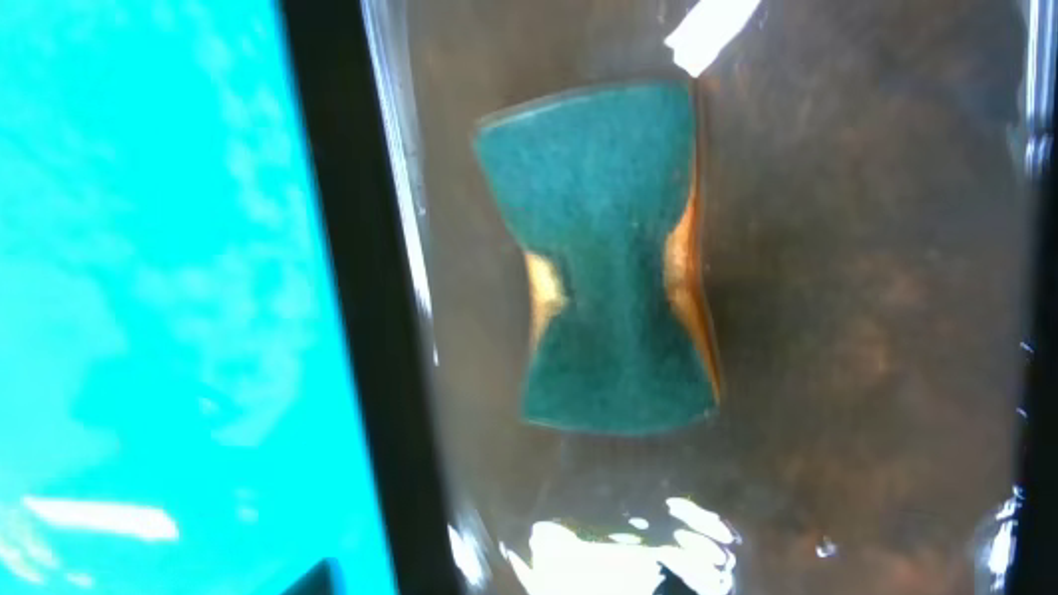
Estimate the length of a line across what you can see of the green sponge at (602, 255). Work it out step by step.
True size ~ 9.6 cm
Edge pixels: (579, 92), (628, 435)
Apparent size = sqrt((628 - 579)**2 + (435 - 92)**2) = 346 px
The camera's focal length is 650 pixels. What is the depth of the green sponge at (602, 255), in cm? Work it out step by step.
Depth = focal length * true size / apparent size = 650 * 9.6 / 346 = 18.0 cm
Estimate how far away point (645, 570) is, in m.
0.231
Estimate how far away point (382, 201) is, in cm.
20.3
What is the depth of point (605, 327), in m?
0.185
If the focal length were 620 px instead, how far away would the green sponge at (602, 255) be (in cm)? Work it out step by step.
Depth = focal length * true size / apparent size = 620 * 9.6 / 346 = 17.2 cm
